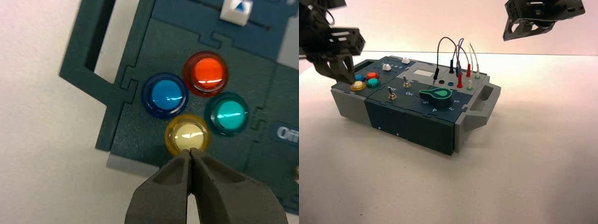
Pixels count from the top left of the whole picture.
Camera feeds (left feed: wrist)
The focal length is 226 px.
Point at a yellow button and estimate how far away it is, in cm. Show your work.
Position in the image: (188, 137)
Edge pixels: (164, 137), (209, 130)
Span in the image = √((209 − 164)² + (137 − 130)²) = 46 px
Real span ≈ 3.2 cm
Distance from the camera = focal length × real span ÷ span in the image = 226 × 3.2 ÷ 46 = 15.7 cm
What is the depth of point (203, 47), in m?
0.16
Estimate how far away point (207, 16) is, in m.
0.16
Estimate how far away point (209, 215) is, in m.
0.10
